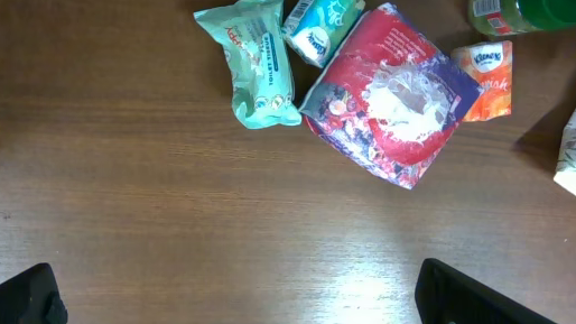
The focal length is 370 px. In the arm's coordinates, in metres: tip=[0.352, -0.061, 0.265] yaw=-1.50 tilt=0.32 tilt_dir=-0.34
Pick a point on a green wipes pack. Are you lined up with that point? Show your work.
Green wipes pack: pixel (242, 25)
Where the gripper would land: (200, 143)
Gap right in the picture ≈ 0.035 m
Gap up in the picture ≈ 0.108 m
Picture right, in the arm's axes = (cos(yaw), sin(yaw)) = (cos(-1.50), sin(-1.50)) = (0.071, -0.997)
Picture up, in the arm's axes = (-sin(yaw), cos(yaw)) = (0.997, 0.071)
Move = gap right × picture right + gap up × picture up = 0.035 × (0.071, -0.997) + 0.108 × (0.997, 0.071) = (0.110, -0.027) m
Goal = tip + move = (0.352, -0.061) + (0.110, -0.027) = (0.462, -0.088) m
Length of the move = √(0.110² + (-0.027)²) = 0.113 m
Lined up (within 0.02 m)? 0.113 ≥ 0.02, so no
